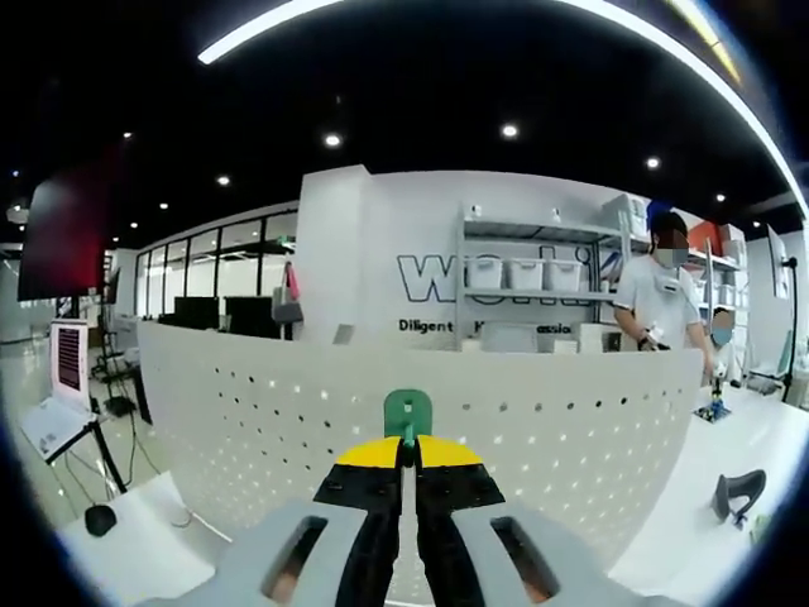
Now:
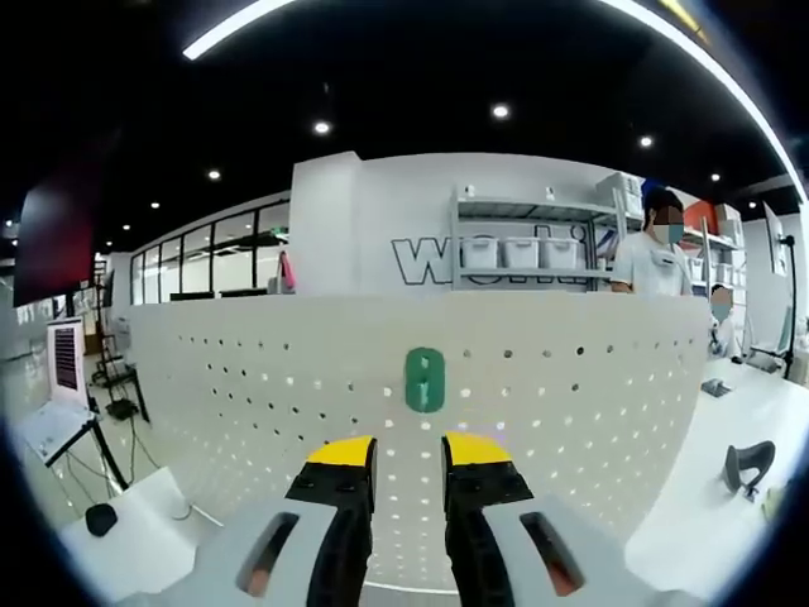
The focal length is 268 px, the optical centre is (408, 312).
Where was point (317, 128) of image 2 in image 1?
[328, 141]
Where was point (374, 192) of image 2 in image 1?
[382, 207]
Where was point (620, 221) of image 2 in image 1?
[624, 244]
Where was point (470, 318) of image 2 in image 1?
[467, 373]
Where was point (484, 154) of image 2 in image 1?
[493, 173]
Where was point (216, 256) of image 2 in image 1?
[222, 260]
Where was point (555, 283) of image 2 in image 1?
[558, 306]
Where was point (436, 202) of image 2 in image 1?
[443, 220]
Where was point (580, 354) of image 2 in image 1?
[571, 409]
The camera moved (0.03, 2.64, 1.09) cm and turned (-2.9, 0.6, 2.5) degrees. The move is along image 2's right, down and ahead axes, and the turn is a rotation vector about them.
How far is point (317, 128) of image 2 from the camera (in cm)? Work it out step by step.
Same point in image 1: (328, 141)
Lens distortion: too large to triangulate
Estimated depth ≈ 188.1 cm
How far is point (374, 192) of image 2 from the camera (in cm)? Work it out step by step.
Same point in image 1: (382, 207)
Lens distortion: too large to triangulate
Estimated depth ≈ 256.8 cm
